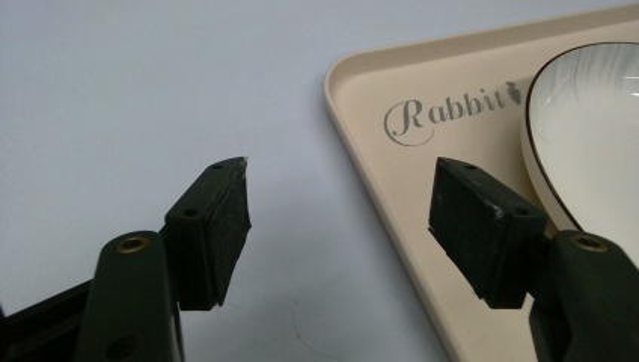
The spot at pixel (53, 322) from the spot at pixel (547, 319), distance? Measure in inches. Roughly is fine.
Around 4 in, point to point.

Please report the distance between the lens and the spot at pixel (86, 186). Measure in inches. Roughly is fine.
The depth is 6 in.

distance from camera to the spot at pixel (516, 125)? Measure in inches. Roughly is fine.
8 in or so.

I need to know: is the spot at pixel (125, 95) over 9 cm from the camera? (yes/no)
Yes.

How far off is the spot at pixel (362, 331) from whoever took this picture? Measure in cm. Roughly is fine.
Depth: 13 cm.

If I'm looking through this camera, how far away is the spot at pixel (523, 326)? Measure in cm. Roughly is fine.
I'd say 13 cm.

